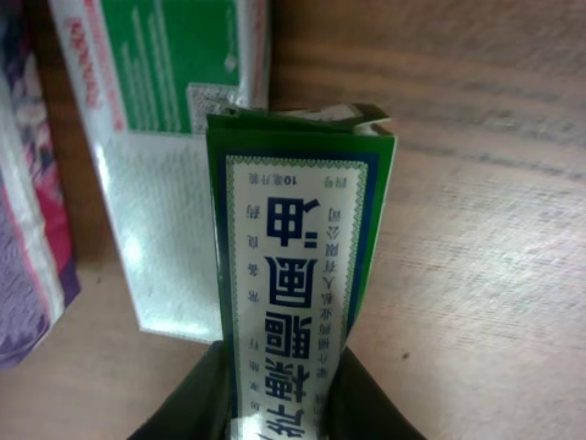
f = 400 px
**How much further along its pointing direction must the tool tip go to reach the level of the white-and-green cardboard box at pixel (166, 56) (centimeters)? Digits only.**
3.2

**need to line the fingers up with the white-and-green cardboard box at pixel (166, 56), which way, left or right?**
left

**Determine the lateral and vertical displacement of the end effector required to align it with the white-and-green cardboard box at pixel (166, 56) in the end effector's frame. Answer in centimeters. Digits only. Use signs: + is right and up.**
[-2.7, 6.7]

